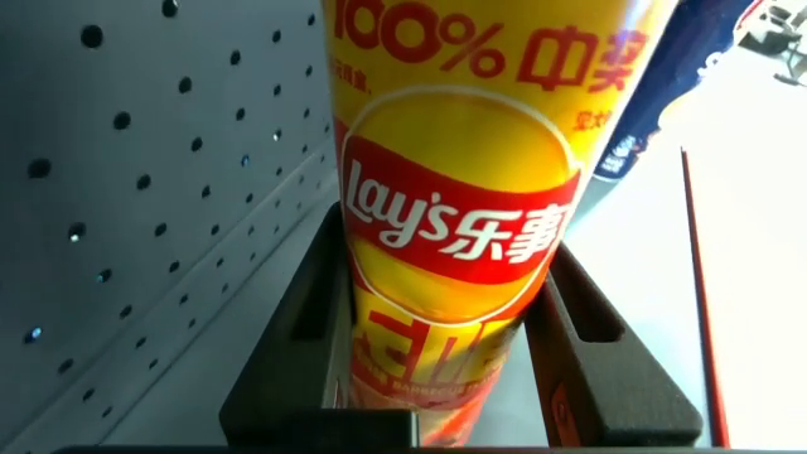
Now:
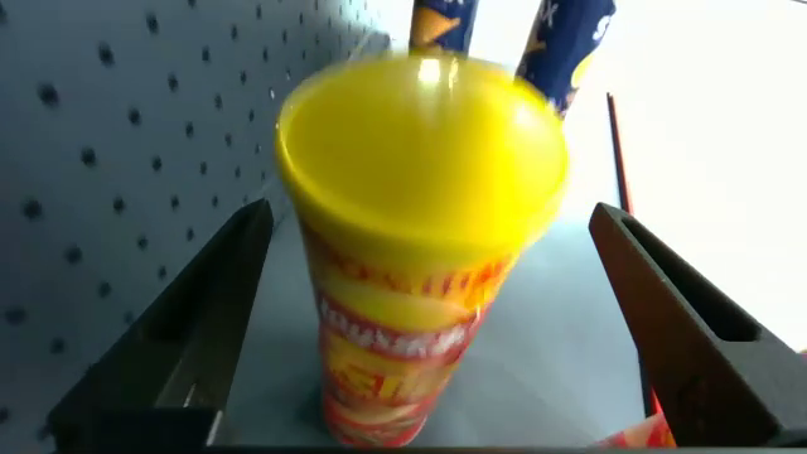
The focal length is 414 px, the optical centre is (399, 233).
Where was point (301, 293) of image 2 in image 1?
hidden
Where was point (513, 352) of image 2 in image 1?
hidden
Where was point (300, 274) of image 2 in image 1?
hidden
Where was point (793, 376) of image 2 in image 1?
on the gripper
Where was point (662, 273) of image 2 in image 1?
on the gripper
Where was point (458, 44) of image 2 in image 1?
hidden
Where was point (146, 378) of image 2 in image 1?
on the gripper
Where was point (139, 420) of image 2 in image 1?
on the gripper
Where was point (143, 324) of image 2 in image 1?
on the gripper
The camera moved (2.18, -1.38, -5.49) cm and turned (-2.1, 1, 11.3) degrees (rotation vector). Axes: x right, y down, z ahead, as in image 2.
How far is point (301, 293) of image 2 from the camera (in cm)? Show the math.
Match in image 1: hidden, so can't triangulate
Estimated depth ≈ 30.1 cm
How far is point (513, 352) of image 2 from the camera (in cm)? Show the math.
Match in image 1: hidden, so can't triangulate
Estimated depth ≈ 28.5 cm
